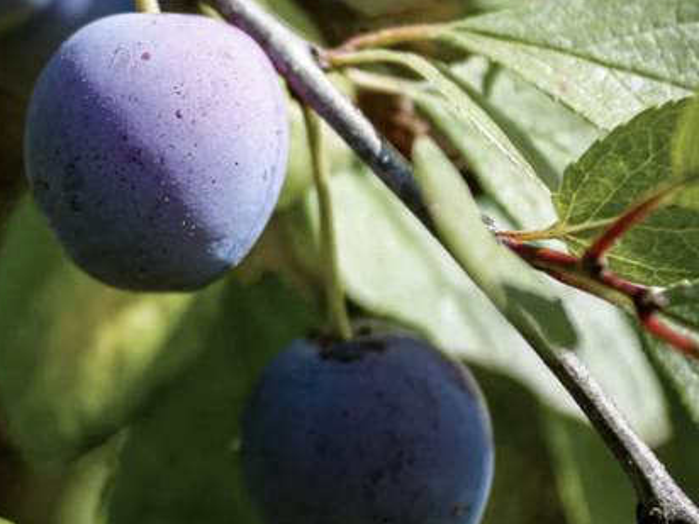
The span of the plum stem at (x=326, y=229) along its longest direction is 3 cm.
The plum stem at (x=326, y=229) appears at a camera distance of 20 cm.
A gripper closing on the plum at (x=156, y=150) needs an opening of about 3 cm.
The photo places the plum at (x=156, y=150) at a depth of 17 cm.
